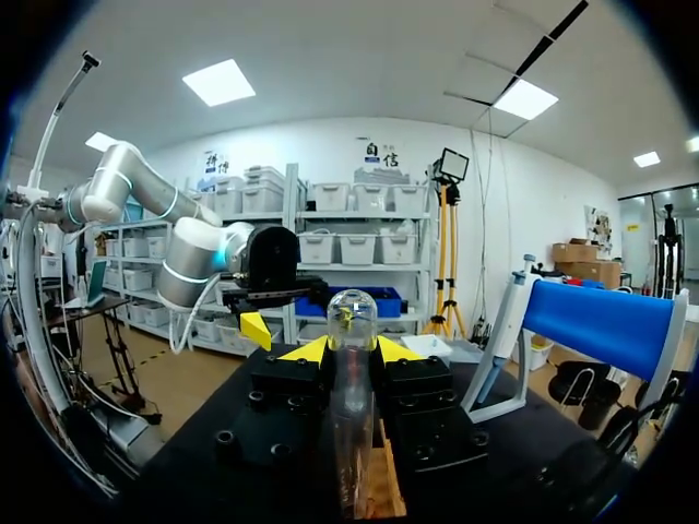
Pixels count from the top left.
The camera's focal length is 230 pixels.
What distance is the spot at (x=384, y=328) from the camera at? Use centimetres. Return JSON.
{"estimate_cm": 220.4}
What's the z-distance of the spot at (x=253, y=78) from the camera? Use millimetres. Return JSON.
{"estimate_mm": 1534}
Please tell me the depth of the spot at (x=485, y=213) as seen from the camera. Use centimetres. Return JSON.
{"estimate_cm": 236.5}
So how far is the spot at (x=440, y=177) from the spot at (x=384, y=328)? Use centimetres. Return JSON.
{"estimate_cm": 149.3}
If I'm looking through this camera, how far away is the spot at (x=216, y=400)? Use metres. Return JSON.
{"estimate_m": 0.340}
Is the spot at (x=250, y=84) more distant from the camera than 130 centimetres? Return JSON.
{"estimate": true}
